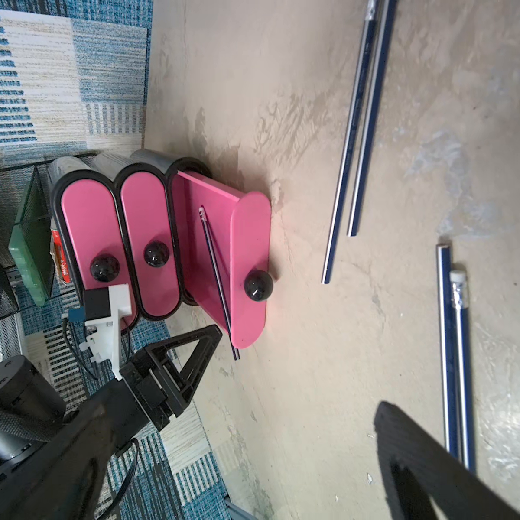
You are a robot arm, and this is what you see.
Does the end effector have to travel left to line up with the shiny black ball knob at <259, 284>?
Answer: No.
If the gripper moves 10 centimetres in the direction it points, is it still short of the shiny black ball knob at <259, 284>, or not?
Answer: Yes.
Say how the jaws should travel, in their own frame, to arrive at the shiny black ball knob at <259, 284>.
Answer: Right 1.7 centimetres; down 7.0 centimetres; forward 19.6 centimetres.
